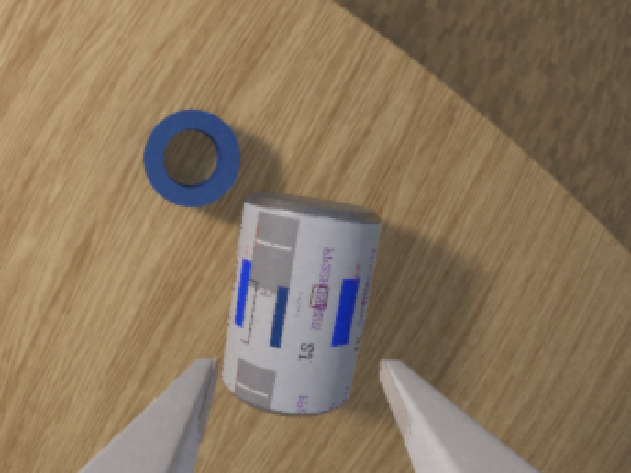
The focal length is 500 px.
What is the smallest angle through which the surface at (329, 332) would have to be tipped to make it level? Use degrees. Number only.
9

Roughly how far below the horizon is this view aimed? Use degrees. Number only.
69

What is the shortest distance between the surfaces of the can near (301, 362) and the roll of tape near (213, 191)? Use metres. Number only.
0.011

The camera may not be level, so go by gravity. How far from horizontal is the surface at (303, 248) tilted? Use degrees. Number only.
22

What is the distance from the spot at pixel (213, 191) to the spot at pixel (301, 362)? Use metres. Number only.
0.102

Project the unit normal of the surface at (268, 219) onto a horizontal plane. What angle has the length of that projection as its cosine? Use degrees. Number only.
36

